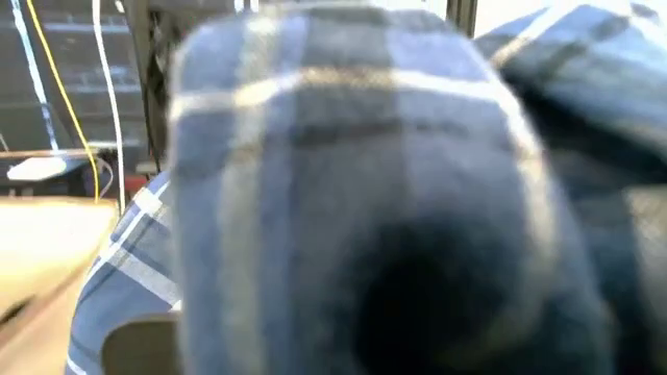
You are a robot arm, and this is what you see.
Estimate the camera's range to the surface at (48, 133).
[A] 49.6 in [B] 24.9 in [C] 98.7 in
C

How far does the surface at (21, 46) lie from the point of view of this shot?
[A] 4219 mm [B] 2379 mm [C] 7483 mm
B

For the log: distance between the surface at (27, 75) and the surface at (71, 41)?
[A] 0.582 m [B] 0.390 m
B

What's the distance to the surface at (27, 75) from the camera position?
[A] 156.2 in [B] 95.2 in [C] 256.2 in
B

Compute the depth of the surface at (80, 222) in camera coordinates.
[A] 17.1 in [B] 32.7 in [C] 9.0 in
A

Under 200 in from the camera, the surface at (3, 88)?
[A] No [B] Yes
B

